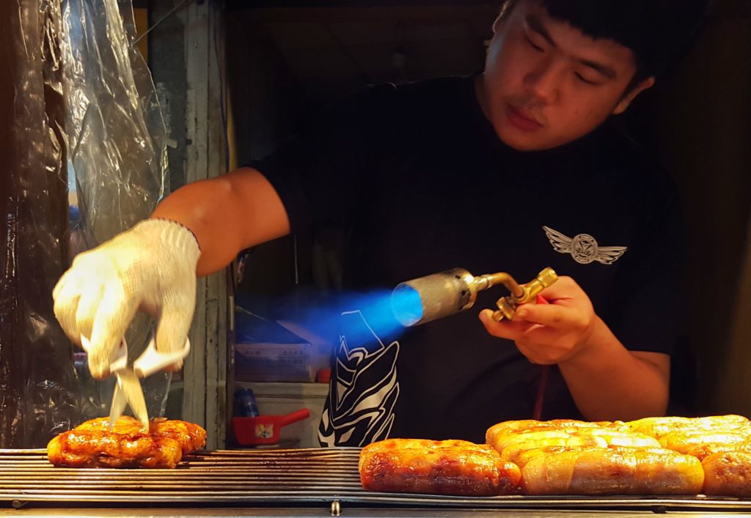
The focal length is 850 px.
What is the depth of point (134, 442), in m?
0.790
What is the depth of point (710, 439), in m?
0.806
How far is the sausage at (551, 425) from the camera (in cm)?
86.3
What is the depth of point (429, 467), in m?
0.727
